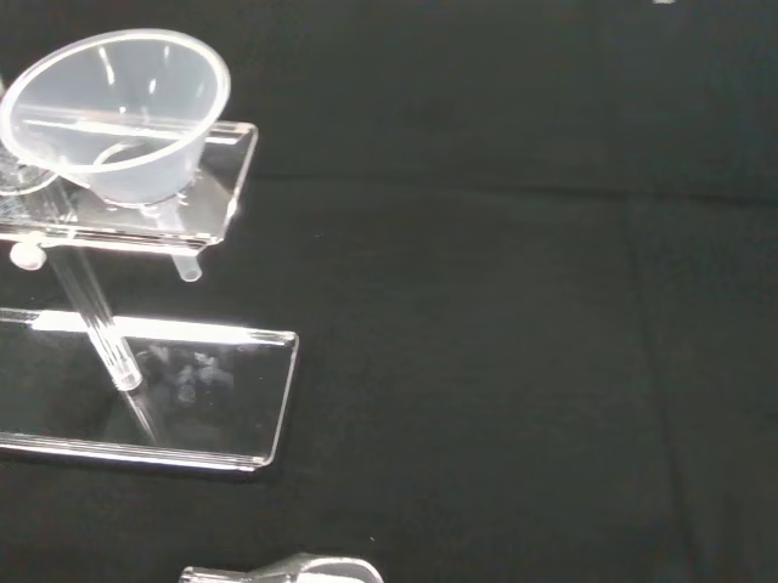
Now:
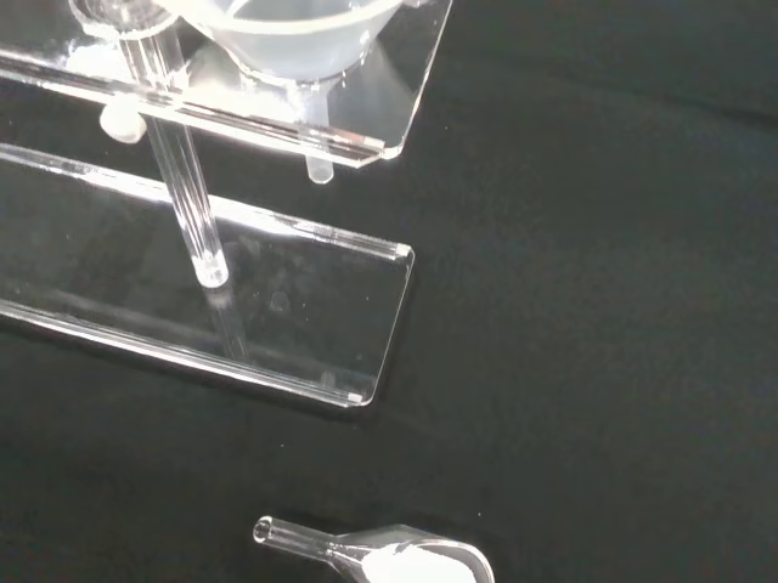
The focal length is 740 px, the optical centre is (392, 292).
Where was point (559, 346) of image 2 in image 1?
[425, 392]
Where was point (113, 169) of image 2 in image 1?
[38, 310]
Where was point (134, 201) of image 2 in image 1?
[57, 331]
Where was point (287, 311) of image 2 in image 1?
[194, 400]
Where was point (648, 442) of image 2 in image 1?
[504, 457]
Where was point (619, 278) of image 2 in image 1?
[469, 332]
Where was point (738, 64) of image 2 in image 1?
[548, 155]
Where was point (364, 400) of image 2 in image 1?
[265, 460]
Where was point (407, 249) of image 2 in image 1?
[292, 335]
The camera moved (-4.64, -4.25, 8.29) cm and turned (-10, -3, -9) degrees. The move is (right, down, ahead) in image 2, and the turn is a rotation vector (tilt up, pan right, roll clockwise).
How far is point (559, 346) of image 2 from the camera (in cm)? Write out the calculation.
Same point in image 1: (425, 392)
Lens distortion: small
Without the rotation = (425, 392) rotated by (10, 3, 9) degrees = (458, 270)
Disparity in x = 458 − 559 = -101 px
Pixels from centre = 458 − 392 = 66 px
Depth = (focal length × move right − pixels from centre × move ahead) ÷ disparity = (740 × (-4.64) − 66 × 8.29) ÷ (-101) = (-3433.6 − 547.14) ÷ (-101) = -3980.74 ÷ (-101) = 39.4 cm
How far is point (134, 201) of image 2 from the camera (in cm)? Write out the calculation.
Same point in image 1: (57, 331)
Lens distortion: small
Without the rotation = (57, 331) rotated by (10, 3, 9) degrees = (107, 153)
Disparity in y = 153 − 201 = -48 px
Pixels from centre = 153 − 292 = -139 px
Depth = (focal length × move down − pixels from centre × move ahead) ÷ disparity = (740 × (-4.25) − (-139) × 8.29) ÷ (-48) = (-3145 − (-1152.31)) ÷ (-48) = -1992.69 ÷ (-48) = 41.5 cm
